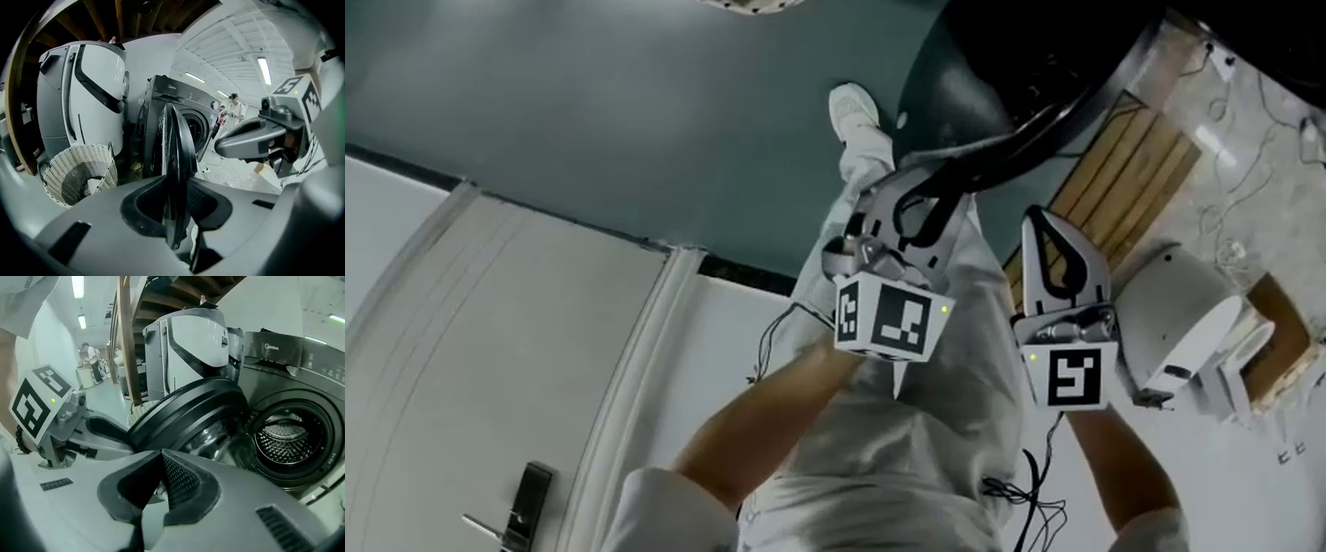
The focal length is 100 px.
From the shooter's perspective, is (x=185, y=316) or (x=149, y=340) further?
(x=149, y=340)

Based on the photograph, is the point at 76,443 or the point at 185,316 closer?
the point at 76,443

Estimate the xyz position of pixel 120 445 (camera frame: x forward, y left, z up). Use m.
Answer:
(0.142, 0.078, -0.050)

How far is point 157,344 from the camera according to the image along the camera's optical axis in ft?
2.059

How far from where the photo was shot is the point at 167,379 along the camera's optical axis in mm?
723

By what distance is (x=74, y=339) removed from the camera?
193.8 cm

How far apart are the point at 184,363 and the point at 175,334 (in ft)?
0.650

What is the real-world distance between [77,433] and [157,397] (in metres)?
0.811

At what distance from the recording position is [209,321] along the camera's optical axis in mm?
439

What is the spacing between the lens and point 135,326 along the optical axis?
1.083m

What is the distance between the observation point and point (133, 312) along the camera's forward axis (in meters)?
0.819

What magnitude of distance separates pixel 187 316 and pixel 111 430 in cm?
69.5

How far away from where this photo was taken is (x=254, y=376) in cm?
30.5

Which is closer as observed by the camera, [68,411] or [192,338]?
[68,411]

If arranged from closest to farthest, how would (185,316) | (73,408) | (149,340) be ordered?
(73,408)
(185,316)
(149,340)

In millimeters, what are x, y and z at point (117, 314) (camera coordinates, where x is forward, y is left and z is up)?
(832, 709, 1316)

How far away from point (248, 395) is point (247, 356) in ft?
0.498

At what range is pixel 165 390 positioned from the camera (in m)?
0.775

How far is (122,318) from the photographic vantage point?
2.835ft

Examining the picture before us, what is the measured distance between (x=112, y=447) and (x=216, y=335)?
721 mm

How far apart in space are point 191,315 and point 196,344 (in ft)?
0.593

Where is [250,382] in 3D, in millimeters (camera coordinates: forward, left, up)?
(328, -300, 109)

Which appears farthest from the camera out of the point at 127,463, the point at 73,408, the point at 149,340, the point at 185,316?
the point at 149,340
